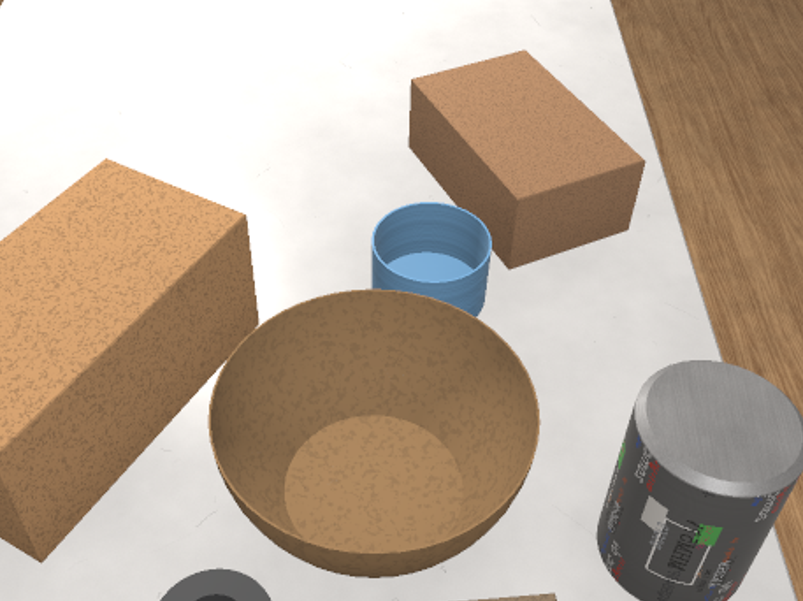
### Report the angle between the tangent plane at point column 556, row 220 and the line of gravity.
around 0 deg

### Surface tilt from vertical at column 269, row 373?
around 21 deg

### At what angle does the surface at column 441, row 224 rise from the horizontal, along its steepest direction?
around 90 deg

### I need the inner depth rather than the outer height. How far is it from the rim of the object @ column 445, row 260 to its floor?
around 43 mm

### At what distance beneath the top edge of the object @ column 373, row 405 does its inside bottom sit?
around 70 mm

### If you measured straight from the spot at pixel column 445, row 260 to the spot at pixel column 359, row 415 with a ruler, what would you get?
around 141 mm

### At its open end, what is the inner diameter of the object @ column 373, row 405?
around 159 mm

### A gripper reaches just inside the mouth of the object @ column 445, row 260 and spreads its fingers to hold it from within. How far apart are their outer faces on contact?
around 71 mm

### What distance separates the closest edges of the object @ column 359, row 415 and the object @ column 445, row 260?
around 40 mm

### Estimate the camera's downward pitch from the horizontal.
around 46 deg

